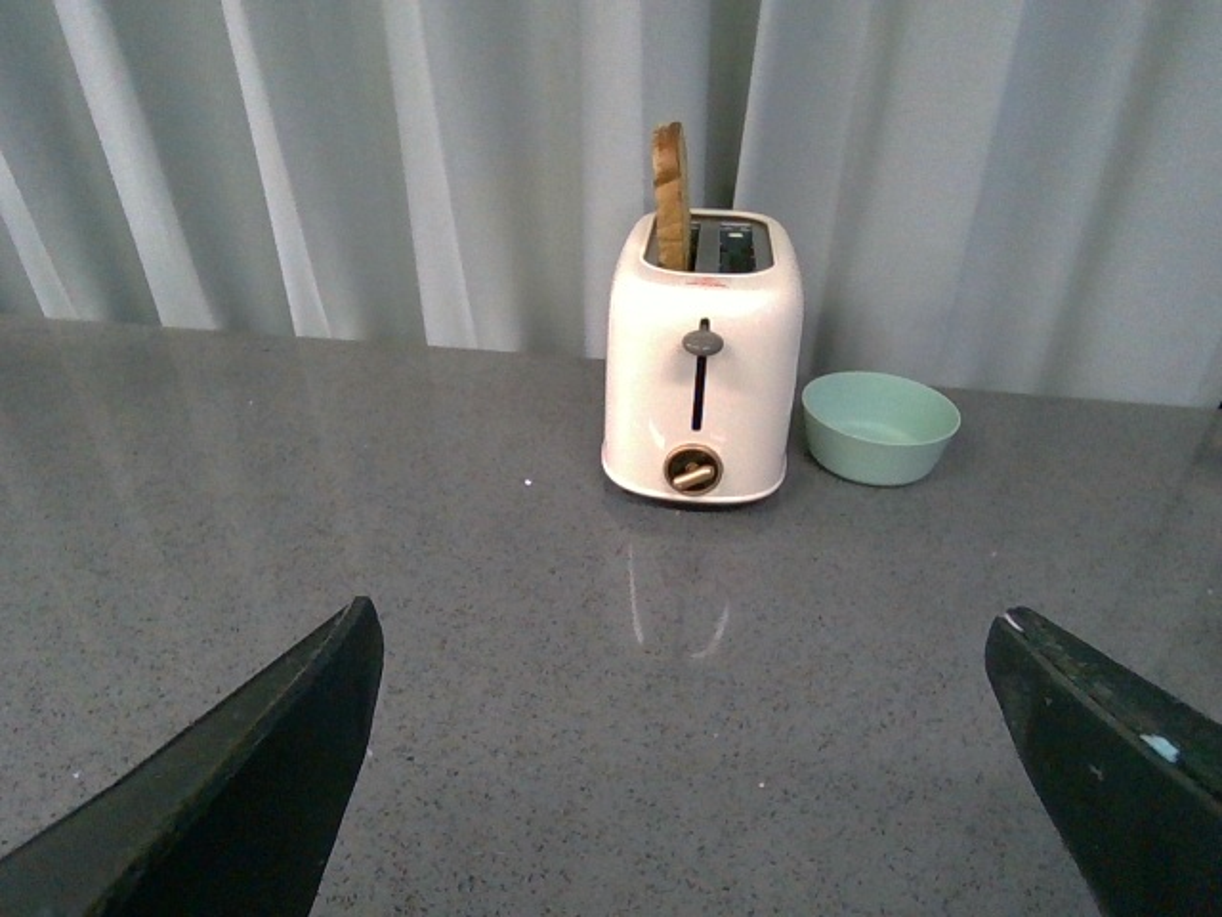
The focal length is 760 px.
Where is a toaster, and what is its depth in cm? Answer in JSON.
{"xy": [701, 339], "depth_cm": 44.6}
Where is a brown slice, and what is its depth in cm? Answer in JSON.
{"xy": [669, 134], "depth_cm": 50.5}
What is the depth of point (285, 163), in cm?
69.5
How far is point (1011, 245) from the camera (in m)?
0.672
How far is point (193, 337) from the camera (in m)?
0.835
